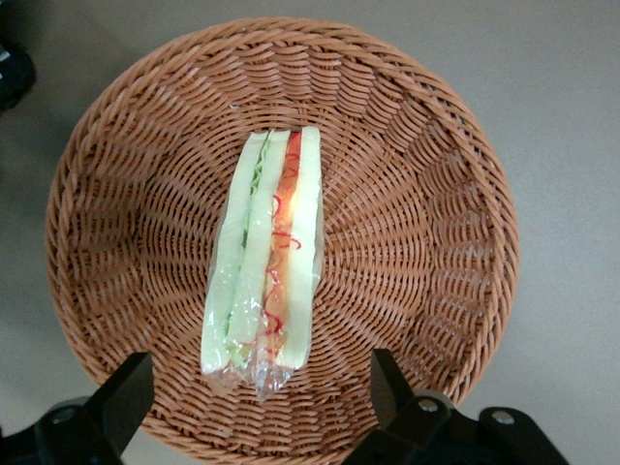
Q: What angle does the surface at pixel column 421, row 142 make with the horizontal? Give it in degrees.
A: around 61°
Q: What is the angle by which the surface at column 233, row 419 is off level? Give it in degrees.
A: around 58°
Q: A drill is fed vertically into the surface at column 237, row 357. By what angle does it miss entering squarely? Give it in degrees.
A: around 17°
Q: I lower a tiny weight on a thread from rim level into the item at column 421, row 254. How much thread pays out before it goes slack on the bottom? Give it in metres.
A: around 0.05 m
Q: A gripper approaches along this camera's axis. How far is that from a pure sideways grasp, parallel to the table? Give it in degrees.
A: around 79°
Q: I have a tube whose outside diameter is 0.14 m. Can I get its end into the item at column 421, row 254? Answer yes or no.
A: yes
